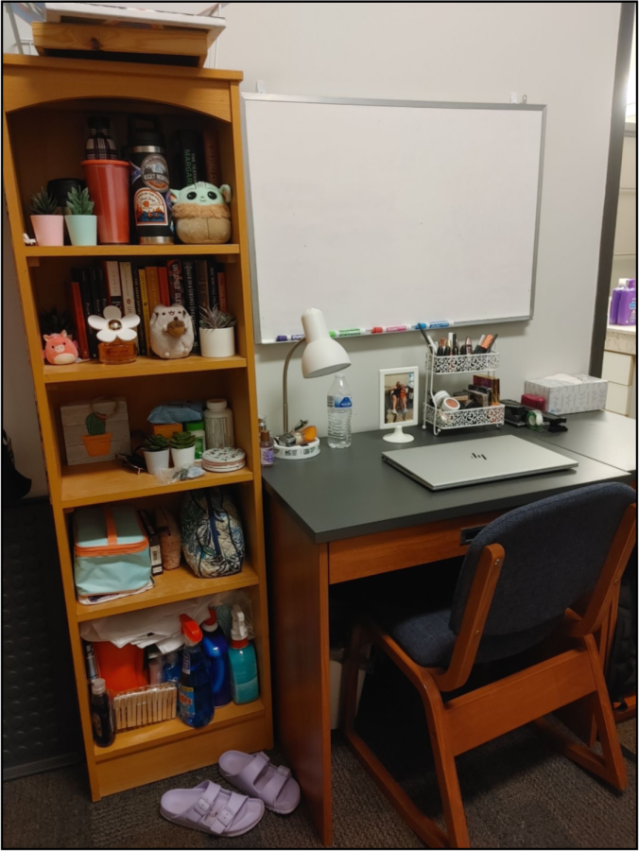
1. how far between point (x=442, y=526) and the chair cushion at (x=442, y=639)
0.8 feet.
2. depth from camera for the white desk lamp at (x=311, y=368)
6.2 feet.
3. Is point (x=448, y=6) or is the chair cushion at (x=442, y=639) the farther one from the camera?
Point (x=448, y=6).
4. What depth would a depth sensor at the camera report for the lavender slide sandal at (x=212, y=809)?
6.1 feet.
